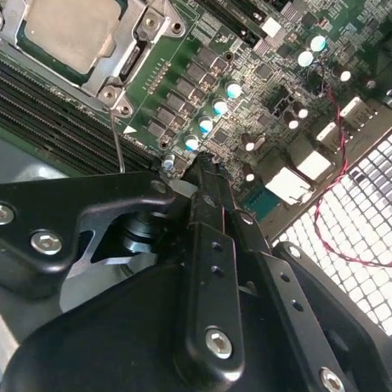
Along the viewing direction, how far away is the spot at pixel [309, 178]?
20.0 cm
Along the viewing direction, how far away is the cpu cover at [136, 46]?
18.2 cm
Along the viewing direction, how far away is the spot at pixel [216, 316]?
6.8 cm
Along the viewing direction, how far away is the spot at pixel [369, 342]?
8.6 cm
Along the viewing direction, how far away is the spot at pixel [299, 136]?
21.0 cm
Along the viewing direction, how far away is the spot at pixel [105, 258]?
10.1 cm
